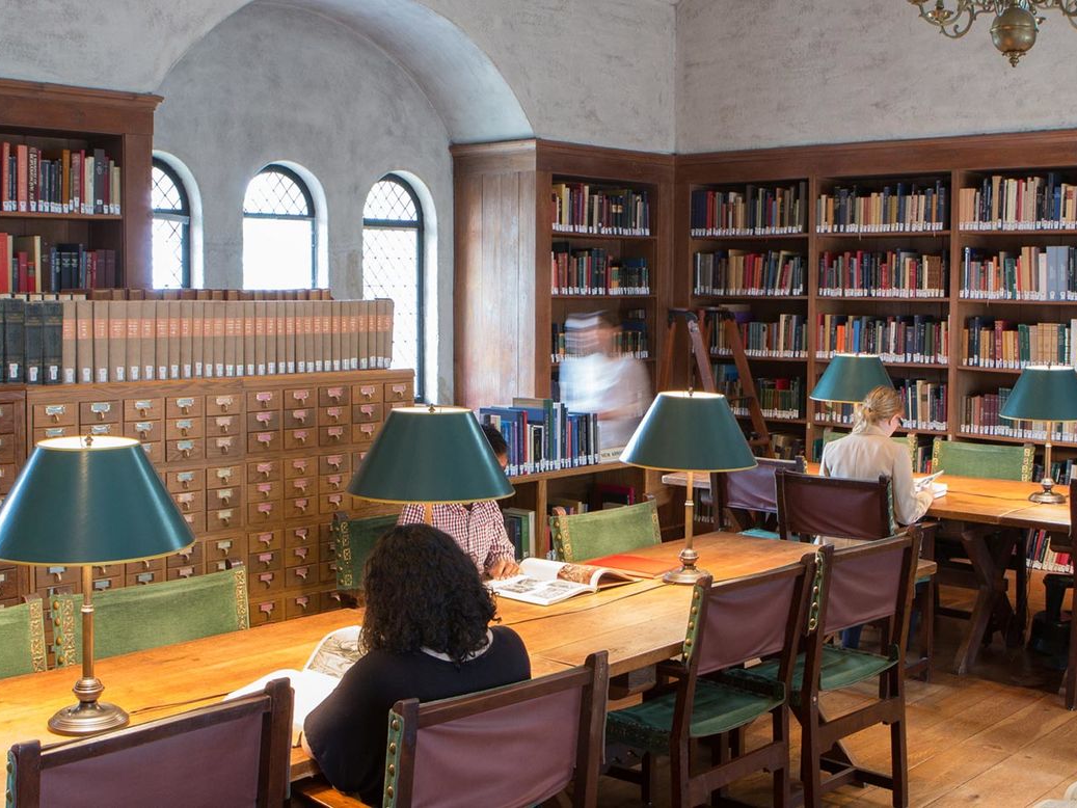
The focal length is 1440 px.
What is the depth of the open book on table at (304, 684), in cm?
337.5
